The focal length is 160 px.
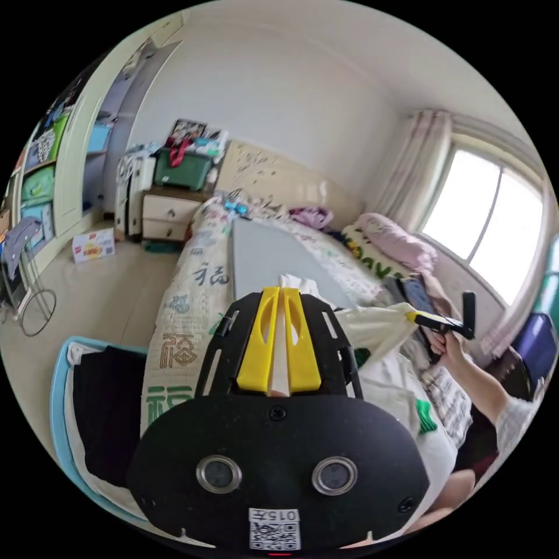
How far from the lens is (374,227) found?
137.4 cm

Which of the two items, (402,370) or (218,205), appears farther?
(218,205)

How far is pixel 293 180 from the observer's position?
1667 mm

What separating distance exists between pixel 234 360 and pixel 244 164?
6.173 ft

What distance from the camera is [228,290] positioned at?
0.448 metres

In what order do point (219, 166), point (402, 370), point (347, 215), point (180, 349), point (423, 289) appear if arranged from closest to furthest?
point (180, 349) → point (402, 370) → point (423, 289) → point (219, 166) → point (347, 215)

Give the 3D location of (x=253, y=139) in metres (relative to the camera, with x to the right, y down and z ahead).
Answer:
(-0.310, -1.534, 1.304)

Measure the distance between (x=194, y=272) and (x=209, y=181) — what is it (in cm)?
129.2

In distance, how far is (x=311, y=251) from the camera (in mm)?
1025

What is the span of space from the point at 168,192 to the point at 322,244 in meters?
1.367

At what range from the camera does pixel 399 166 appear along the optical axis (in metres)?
1.456

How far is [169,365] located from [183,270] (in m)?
0.321

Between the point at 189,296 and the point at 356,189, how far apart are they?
253.0 cm

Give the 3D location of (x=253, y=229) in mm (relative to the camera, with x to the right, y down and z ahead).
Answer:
(-173, -329, 941)

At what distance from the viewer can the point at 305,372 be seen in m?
0.064

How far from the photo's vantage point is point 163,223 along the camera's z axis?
3.496ft

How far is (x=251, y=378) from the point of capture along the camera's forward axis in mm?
62

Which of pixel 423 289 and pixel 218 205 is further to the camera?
pixel 218 205

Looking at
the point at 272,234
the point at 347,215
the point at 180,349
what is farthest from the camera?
the point at 347,215

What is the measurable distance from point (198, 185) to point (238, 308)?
5.256 ft

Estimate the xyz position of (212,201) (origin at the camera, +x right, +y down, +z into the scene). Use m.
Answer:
(-0.549, -0.653, 1.127)

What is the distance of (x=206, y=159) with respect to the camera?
106.3 centimetres
